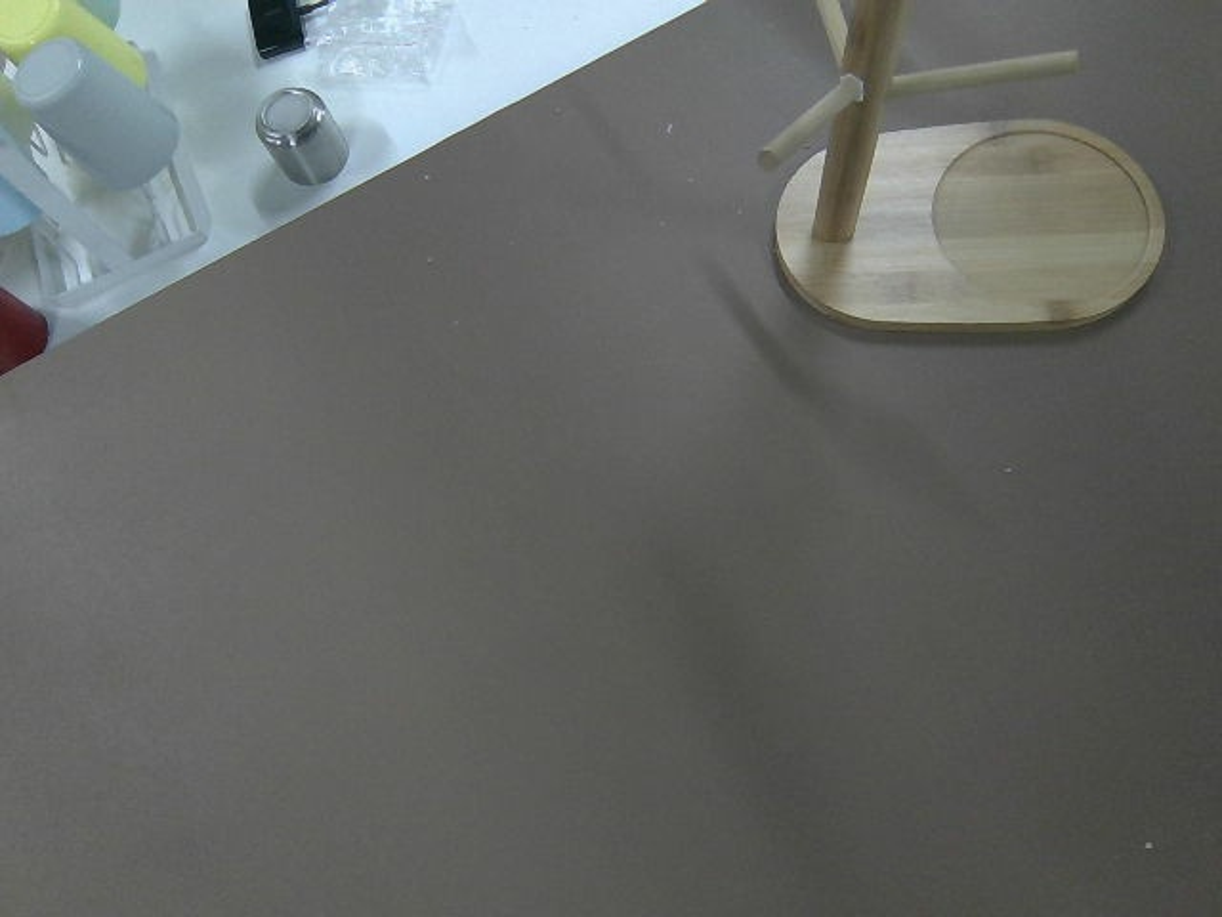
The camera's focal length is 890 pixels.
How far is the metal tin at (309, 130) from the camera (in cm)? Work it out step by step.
Actual span ≈ 5.6 cm
Edge pixels: (271, 156), (332, 116)
Span in the image = √((332 − 271)² + (156 − 116)²) = 73 px
Distance = focal length × actual span ÷ span in the image = 890 × 5.6 ÷ 73 = 68.3 cm
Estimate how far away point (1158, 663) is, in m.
0.437
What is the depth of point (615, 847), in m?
0.436
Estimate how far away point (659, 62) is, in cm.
59.3
